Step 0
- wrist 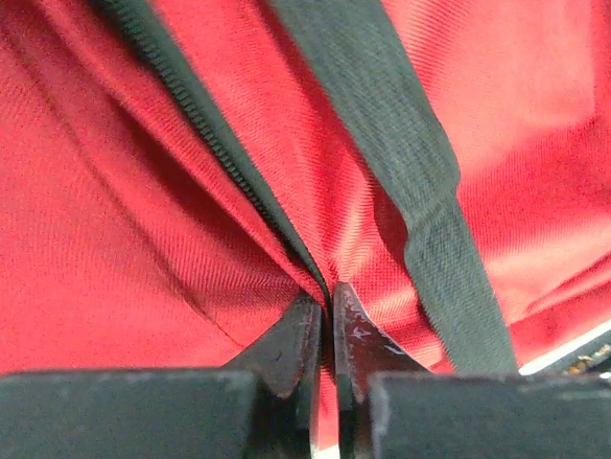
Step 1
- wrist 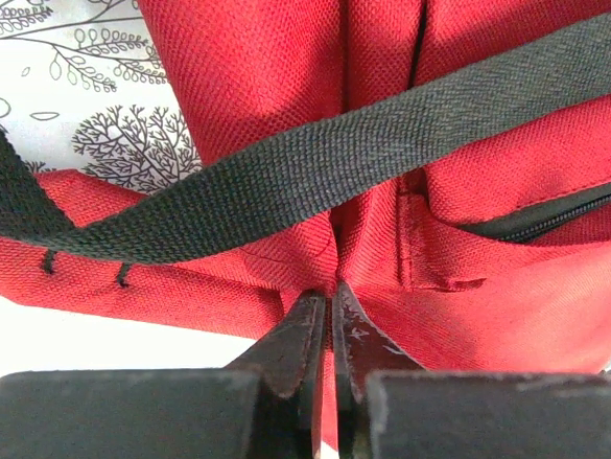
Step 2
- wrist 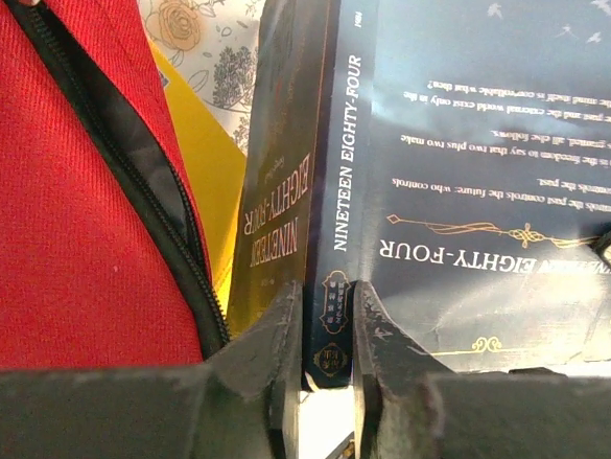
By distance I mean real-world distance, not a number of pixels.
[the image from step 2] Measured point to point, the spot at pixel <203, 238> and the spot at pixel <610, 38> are 6.6 inches apart.
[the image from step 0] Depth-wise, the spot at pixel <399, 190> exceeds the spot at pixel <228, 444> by 4.0 inches.
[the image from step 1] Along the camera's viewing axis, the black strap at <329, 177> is 4.2 inches out.
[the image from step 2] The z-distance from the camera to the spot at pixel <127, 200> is 5.7 inches.
